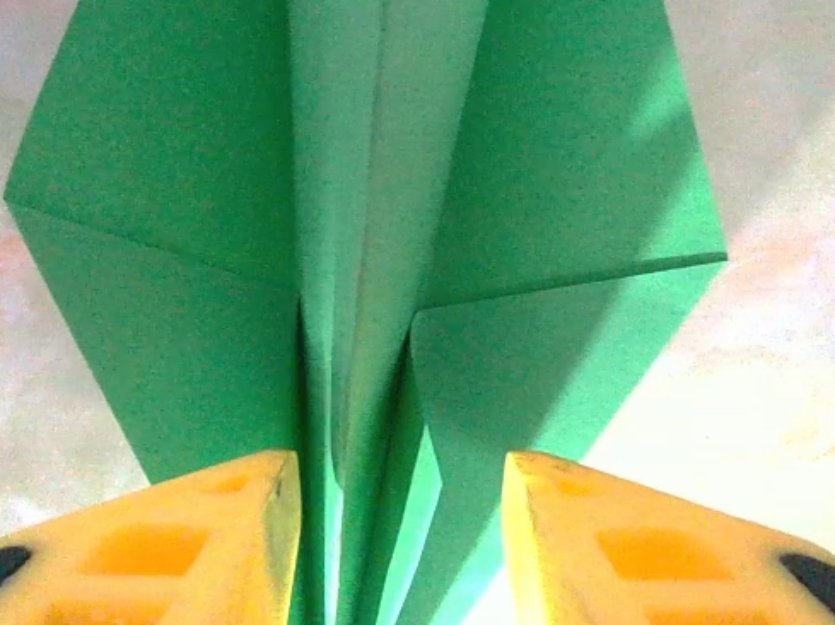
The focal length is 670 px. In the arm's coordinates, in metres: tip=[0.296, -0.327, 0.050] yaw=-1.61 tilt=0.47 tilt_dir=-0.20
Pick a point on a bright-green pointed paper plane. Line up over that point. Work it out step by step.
Bright-green pointed paper plane: at (361, 195)
Going straight down, the gripper lands at: (397, 431)
Offset right in the image ≈ -0.005 m
Offset up in the image ≈ 0.035 m
Image right, in the arm's axes = (cos(yaw), sin(yaw)) = (cos(-1.61), sin(-1.61)) = (-0.039, -0.999)
Image up, in the arm's axes = (-sin(yaw), cos(yaw)) = (0.999, -0.039)
Move = offset right × image right + offset up × image up = -0.005 × (-0.039, -0.999) + 0.035 × (0.999, -0.039) = (0.035, 0.004) m
New position = tip + move = (0.296, -0.327) + (0.035, 0.004) = (0.331, -0.323) m
Length of the move = √(0.035² + 0.004²) = 0.035 m
Lined up before moving (within 0.02 m)? 0.035 ≥ 0.02, so no
